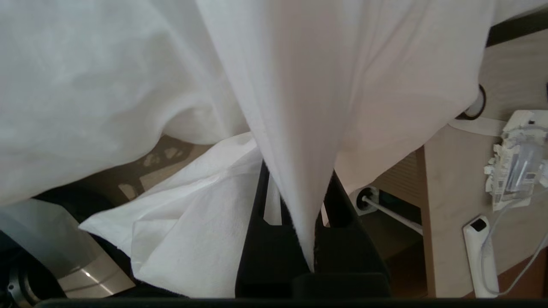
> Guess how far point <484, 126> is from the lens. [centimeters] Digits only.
46.7
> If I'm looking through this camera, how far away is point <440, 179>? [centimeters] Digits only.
45.9
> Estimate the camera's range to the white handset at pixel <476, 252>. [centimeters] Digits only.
50.8
